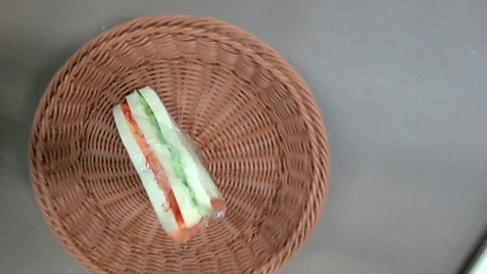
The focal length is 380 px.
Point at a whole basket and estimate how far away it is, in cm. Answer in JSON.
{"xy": [273, 223], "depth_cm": 40.8}
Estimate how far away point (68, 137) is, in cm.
39.5
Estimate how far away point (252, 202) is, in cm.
41.9
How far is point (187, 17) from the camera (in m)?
0.329
